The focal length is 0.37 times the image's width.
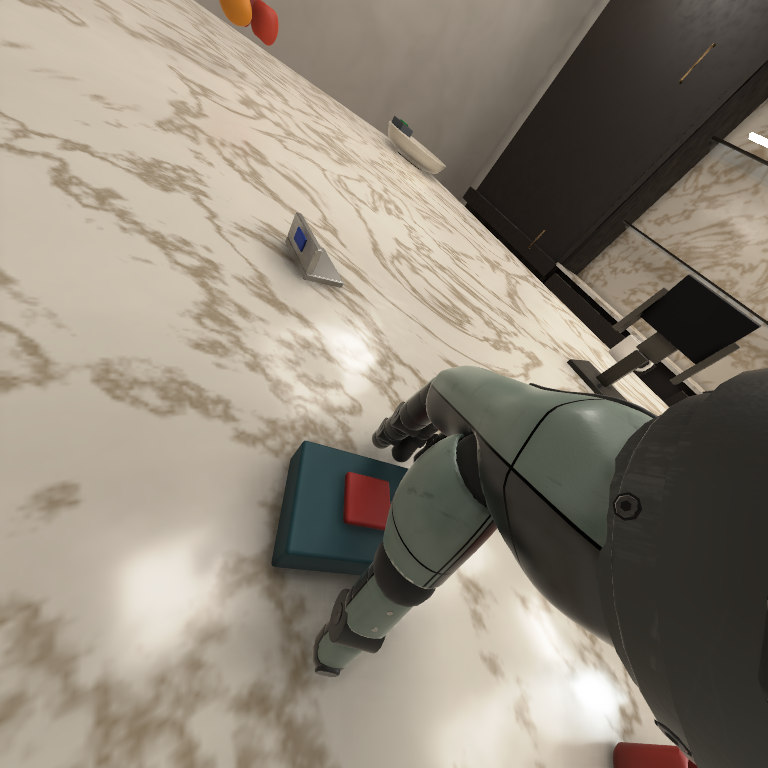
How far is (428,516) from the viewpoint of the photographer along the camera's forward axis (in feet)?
0.284

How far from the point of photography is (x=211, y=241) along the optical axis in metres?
0.288

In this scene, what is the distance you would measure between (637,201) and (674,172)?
0.706 feet

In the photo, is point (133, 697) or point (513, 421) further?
point (133, 697)

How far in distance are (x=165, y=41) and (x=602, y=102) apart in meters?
2.552

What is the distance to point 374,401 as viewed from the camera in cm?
26.8

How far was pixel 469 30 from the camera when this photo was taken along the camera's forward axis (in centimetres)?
252.1

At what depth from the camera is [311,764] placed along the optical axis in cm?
11.7

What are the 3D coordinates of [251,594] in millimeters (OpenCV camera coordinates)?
(-60, 95, 139)

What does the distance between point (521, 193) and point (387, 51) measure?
1.518 m

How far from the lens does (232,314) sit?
243 millimetres

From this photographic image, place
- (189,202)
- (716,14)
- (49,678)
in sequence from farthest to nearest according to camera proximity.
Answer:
(716,14) → (189,202) → (49,678)

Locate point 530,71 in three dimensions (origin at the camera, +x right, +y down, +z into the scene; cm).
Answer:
(140.9, -300.6, 298.0)

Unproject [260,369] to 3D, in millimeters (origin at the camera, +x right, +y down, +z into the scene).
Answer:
(-89, -10, 223)

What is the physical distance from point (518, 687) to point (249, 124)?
32.59 inches

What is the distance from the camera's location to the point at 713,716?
0.104 feet

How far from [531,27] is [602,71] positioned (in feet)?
4.301

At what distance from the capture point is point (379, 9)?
2202 millimetres

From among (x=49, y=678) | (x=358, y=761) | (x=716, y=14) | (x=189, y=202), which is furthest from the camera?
(x=716, y=14)

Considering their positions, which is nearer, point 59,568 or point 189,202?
point 59,568

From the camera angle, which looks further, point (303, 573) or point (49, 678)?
point (303, 573)

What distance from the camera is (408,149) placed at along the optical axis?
4.882 feet

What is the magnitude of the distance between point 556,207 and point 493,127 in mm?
1803
